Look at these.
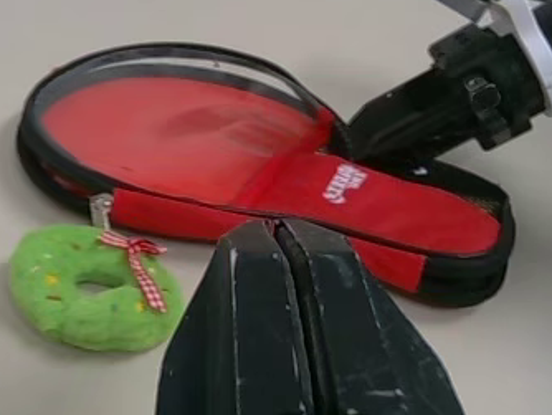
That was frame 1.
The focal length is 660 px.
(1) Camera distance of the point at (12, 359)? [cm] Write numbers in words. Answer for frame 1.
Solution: Twenty-four centimetres.
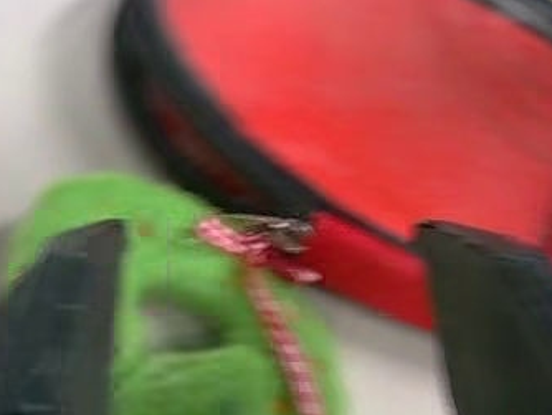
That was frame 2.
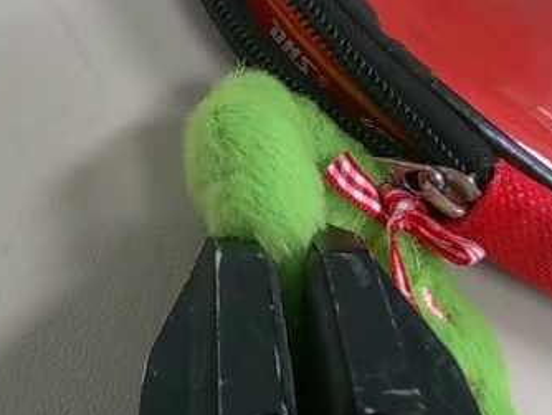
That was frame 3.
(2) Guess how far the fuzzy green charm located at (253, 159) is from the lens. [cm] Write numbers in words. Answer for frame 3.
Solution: Nine centimetres.
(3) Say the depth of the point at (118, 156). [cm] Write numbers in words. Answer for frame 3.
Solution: Twelve centimetres.
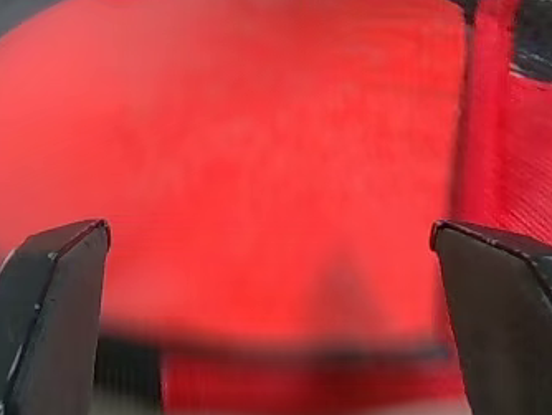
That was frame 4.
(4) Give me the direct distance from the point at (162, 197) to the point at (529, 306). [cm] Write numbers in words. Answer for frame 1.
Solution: Seventeen centimetres.
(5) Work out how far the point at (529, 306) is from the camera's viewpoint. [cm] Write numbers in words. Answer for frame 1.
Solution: Thirty centimetres.
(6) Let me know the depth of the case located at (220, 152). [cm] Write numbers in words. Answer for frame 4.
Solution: Eighteen centimetres.
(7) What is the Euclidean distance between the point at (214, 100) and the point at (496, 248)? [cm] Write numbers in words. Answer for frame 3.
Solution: Five centimetres.
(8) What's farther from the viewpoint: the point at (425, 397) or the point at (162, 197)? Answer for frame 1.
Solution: The point at (162, 197).
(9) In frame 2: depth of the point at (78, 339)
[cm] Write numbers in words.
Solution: Seven centimetres.
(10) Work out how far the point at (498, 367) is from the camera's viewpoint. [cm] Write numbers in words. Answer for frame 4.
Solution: Eight centimetres.
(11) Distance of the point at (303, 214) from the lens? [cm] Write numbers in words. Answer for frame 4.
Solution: Sixteen centimetres.
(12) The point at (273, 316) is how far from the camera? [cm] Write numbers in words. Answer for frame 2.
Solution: Fourteen centimetres.
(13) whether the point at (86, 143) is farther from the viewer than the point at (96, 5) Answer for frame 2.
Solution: No.
